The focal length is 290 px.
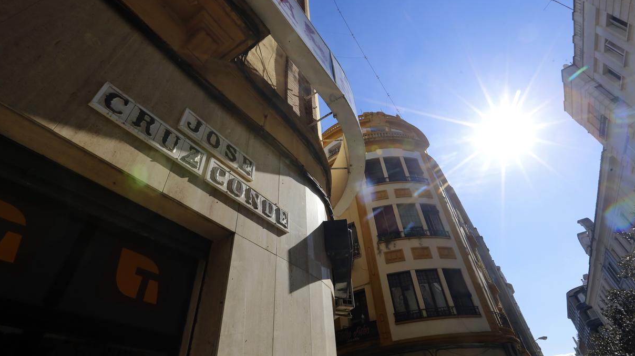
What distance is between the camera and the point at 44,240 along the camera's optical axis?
2.26 meters

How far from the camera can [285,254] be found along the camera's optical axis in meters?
3.99

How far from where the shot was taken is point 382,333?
12873 mm

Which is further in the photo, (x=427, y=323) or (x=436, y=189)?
(x=436, y=189)

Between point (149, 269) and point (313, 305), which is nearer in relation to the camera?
point (149, 269)

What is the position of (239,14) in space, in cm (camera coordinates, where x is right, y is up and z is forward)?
(-100, 211, 374)

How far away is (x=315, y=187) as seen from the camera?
18.5 feet

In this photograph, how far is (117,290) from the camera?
8.35 feet

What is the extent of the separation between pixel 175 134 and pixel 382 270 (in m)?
13.6

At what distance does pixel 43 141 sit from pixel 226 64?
103 inches

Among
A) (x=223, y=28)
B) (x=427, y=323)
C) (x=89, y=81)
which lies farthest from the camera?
(x=427, y=323)

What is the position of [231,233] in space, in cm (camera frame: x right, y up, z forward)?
(-99, -64, 334)

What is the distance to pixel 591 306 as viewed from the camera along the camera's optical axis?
35.9 metres

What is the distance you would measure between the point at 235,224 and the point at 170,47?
2284mm

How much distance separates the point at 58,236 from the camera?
7.70ft

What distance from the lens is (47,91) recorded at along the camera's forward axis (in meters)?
2.25

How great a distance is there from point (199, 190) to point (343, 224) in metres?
2.99

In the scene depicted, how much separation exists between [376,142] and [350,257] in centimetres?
1560

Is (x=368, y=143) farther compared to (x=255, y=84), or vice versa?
(x=368, y=143)

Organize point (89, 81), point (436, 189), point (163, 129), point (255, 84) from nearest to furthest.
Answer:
point (89, 81) < point (163, 129) < point (255, 84) < point (436, 189)

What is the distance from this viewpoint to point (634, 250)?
10515 millimetres

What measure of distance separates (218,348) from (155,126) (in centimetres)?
219

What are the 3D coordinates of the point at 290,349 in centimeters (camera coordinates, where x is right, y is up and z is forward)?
(-31, -199, 335)
